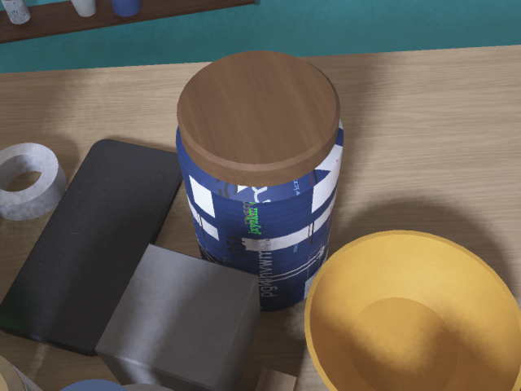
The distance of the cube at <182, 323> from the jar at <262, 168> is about 9.6 centimetres.
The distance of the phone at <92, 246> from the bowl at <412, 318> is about 20.4 centimetres.
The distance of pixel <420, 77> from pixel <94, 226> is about 27.7 centimetres.
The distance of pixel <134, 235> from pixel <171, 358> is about 12.1 centimetres.
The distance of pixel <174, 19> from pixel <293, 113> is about 176.0 centimetres.
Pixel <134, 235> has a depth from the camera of 37.0 centimetres.
